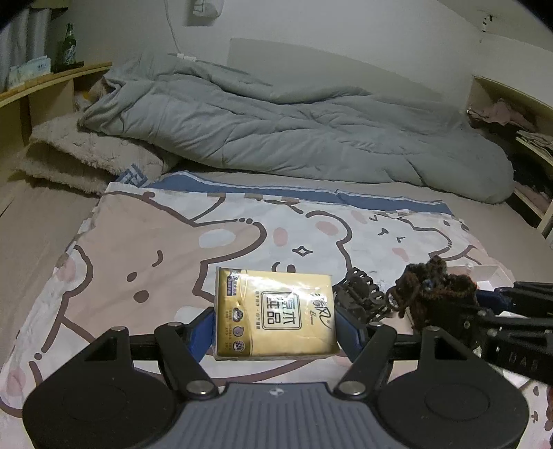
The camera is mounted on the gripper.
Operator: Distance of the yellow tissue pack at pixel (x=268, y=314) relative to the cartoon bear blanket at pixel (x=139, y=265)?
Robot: 32.9 centimeters.
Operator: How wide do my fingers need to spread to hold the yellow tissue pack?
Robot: 6.5 centimeters.
